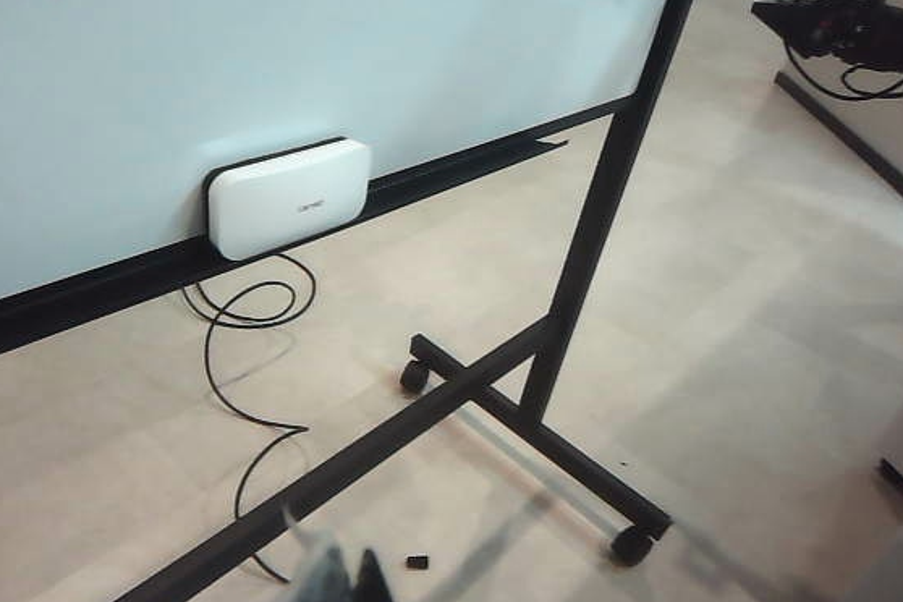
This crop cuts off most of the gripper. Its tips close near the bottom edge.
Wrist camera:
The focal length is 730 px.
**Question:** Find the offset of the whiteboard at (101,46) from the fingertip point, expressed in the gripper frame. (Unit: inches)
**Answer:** left 6.1 in, up 0.1 in, forward 12.6 in

